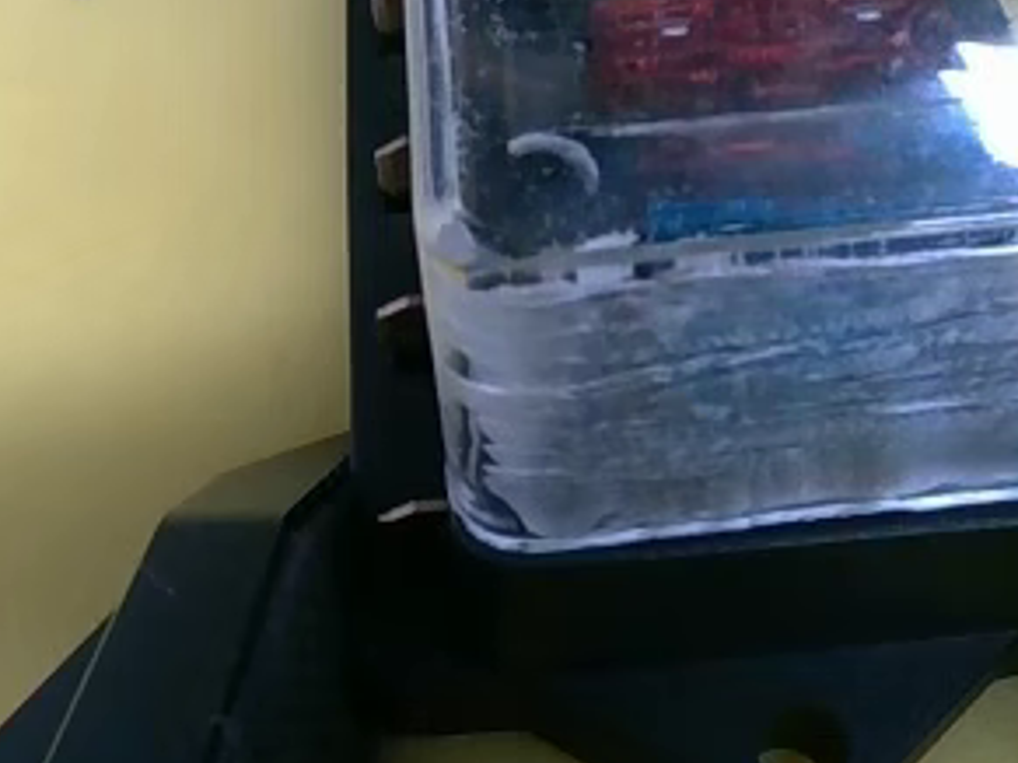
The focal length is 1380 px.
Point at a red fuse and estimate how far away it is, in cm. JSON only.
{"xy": [816, 40], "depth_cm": 7.3}
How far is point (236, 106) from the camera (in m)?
0.123
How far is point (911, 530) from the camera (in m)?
0.076
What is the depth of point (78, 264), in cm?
11.3
